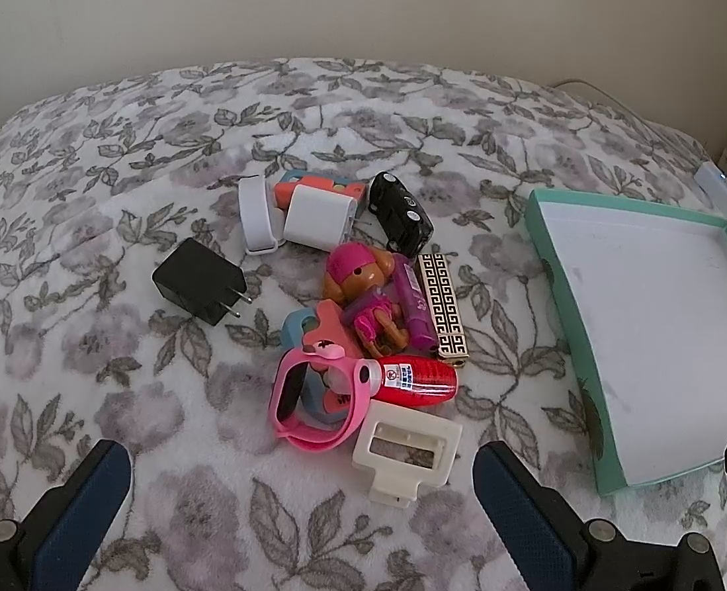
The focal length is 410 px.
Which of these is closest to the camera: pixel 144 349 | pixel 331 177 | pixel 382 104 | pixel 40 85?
pixel 144 349

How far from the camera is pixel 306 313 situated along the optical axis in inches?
9.78

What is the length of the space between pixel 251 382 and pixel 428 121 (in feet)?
1.04

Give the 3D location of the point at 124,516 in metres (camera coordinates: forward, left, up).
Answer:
(0.182, 0.137, -0.130)

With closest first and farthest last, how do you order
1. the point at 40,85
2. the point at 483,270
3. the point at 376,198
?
the point at 483,270, the point at 376,198, the point at 40,85

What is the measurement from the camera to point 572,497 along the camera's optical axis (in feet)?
0.66

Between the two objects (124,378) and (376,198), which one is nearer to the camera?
(124,378)

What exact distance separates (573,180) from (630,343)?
0.19 metres

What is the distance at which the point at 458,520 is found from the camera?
0.20 metres

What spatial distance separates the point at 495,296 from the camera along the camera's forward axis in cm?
28.2

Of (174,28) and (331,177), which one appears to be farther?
(174,28)

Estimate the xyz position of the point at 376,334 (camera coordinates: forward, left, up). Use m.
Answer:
(0.229, -0.007, -0.022)

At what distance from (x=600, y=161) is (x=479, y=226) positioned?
0.21 m

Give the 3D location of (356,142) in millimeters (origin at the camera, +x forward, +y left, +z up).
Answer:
(379, 4, 149)

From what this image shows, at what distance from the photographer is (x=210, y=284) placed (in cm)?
25.0

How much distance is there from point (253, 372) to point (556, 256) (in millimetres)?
222

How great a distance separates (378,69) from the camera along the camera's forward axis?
491 millimetres

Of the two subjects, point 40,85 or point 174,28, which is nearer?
point 174,28

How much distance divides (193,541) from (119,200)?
0.30 m

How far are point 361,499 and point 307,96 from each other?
42.9cm

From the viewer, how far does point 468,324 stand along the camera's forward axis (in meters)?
0.27

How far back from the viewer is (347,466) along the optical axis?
0.21 metres

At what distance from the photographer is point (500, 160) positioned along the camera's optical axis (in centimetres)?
37.6
